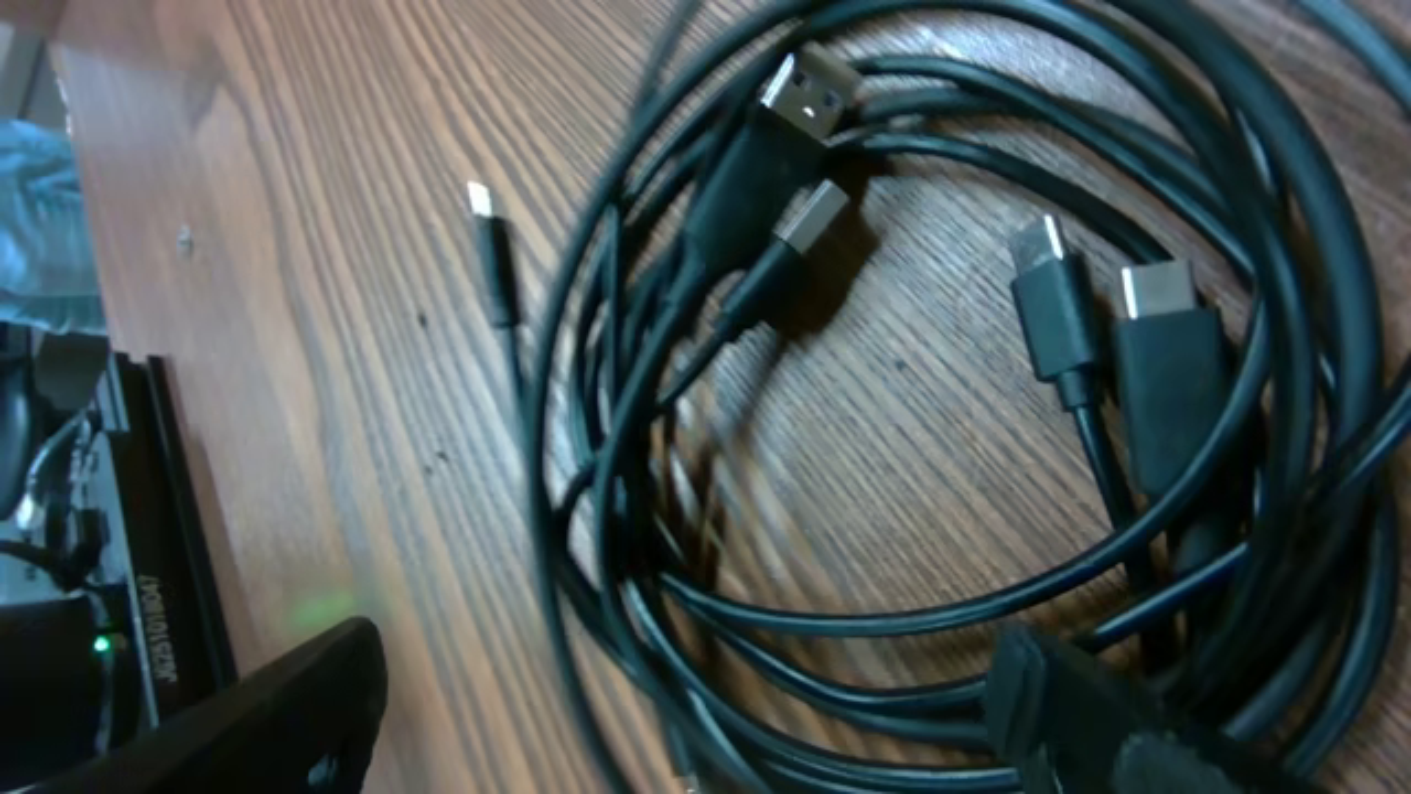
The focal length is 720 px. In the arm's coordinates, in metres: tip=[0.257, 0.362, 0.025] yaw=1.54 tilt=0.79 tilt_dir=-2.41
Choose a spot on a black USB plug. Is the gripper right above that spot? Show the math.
Black USB plug: pixel (772, 164)
Going straight down, the gripper lands at: (801, 620)
Error right in the image ≈ 0.000 m
Error up in the image ≈ 0.077 m
Image right, in the arm's axes = (cos(yaw), sin(yaw)) = (cos(1.54), sin(1.54)) = (0.031, 1.000)
Image up, in the arm's axes = (-sin(yaw), cos(yaw)) = (-1.000, 0.031)
Move = error right × image right + error up × image up = 0.000 × (0.031, 1.000) + 0.077 × (-1.000, 0.031) = (-0.077, 0.002) m
Goal = tip + move = (0.257, 0.362) + (-0.077, 0.002) = (0.180, 0.364) m
Distance to move = √((-0.077)² + 0.002²) = 0.077 m
Lined up (within 0.02 m)? 0.077 ≥ 0.02, so no
